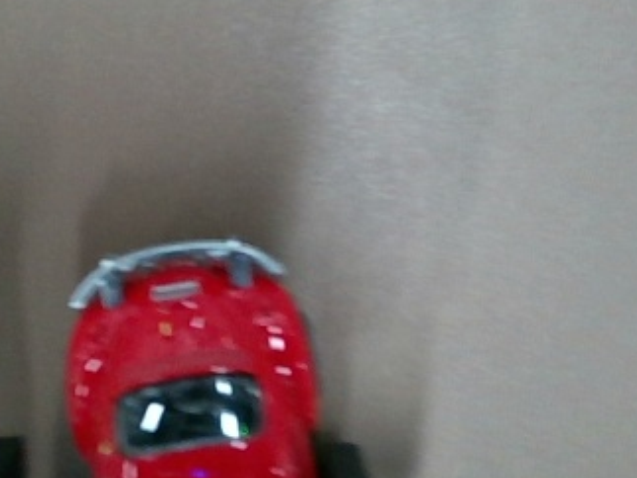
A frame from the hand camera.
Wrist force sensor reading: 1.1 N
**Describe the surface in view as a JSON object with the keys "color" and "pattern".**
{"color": "greyish beige", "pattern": "plain"}

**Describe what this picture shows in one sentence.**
A slightly blurry view of a shiny red toy car with a silver bumper, partly cut off by the bottom edge, on a plain greyish-beige surface.

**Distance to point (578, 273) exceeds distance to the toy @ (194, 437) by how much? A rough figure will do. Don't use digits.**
four centimetres

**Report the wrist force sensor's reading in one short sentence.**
The wrist force sensor reads 1.1 N.

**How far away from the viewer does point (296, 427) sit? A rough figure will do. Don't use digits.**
fourteen centimetres

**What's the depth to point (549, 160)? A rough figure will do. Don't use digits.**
sixteen centimetres

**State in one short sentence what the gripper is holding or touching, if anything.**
A red toy car is between the dark tips at the bottom edge, but it isn't clear whether they are gripping it.

